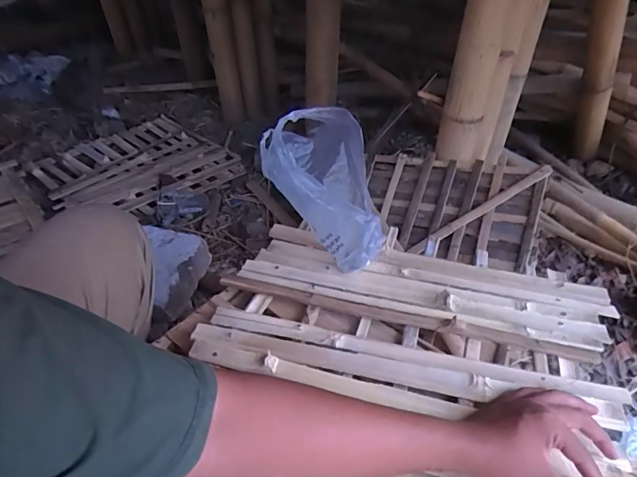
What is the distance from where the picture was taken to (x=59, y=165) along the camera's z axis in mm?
1312

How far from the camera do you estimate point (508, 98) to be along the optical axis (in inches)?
38.50

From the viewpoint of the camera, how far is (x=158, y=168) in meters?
1.309

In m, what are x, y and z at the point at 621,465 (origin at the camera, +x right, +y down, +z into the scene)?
(0.314, 0.236, 0.425)

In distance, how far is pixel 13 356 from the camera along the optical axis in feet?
0.830

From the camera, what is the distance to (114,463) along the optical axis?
0.909ft

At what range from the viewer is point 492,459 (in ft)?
1.271

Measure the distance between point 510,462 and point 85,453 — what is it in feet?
1.149

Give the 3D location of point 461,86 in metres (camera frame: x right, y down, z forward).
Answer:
(0.295, -0.315, 0.845)

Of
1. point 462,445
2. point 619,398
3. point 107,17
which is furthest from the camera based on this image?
point 107,17

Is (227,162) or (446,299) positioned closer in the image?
(446,299)

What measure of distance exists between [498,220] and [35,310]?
836 mm

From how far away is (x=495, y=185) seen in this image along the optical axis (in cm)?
88.5

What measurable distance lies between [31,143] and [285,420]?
143.6 cm

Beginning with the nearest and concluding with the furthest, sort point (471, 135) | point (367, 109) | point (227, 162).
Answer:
point (471, 135)
point (227, 162)
point (367, 109)

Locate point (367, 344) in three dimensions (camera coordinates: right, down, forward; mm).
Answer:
(63, 136, 540)

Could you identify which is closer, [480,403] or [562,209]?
[480,403]

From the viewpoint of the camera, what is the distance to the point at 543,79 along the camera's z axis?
122.2 cm

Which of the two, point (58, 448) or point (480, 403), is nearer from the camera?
point (58, 448)

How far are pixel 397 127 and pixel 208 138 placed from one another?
67.9 cm

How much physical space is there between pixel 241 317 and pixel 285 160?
0.219 meters

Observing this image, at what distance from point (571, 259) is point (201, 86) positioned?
1467mm

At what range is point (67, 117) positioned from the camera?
151.4cm
